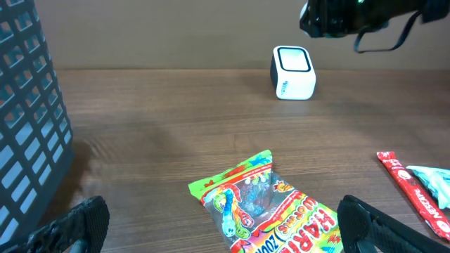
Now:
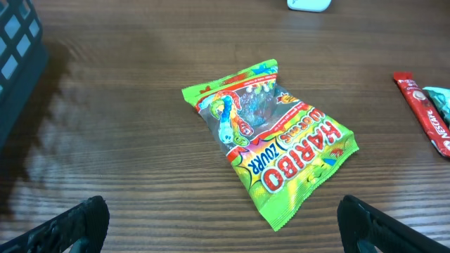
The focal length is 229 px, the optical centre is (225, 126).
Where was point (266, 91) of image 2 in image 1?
[263, 181]
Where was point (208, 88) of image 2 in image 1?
[211, 181]
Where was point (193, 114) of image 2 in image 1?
[199, 205]
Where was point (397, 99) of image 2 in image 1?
[385, 178]
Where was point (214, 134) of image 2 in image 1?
[218, 226]
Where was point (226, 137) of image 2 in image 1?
[229, 230]
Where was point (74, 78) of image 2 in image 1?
[94, 174]
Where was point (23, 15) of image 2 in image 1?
[61, 129]
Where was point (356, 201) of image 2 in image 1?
on the gripper
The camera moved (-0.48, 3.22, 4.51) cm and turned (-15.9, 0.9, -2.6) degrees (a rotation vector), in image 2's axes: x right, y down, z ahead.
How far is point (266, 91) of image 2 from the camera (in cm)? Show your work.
Same point in image 1: (263, 181)
Lens distortion: small
With the camera's turn undone = (263, 181) rotated by (15.9, -0.9, 2.6) degrees = (257, 118)
Shift in y = 118 - 91 = 27 px
Pixels from centre = 118 - 126 = -8 px
Depth = (focal length · move down - pixels from centre · move ahead) / shift = (229 · 3.22 - (-8) · 4.51) / 27 = (737.38 - (-36.08)) / 27 = 773.46 / 27 = 28.6 cm
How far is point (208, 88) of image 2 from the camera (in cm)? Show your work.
Same point in image 1: (211, 181)
Lens distortion: small
With the camera's turn undone = (211, 181) rotated by (15.9, -0.9, 2.6) degrees = (207, 116)
Shift in y = 116 - 88 = 28 px
Pixels from centre = 116 - 126 = -10 px
Depth = (focal length · move down - pixels from centre · move ahead) / shift = (229 · 3.22 - (-10) · 4.51) / 28 = (737.38 - (-45.1)) / 28 = 782.48 / 28 = 27.9 cm
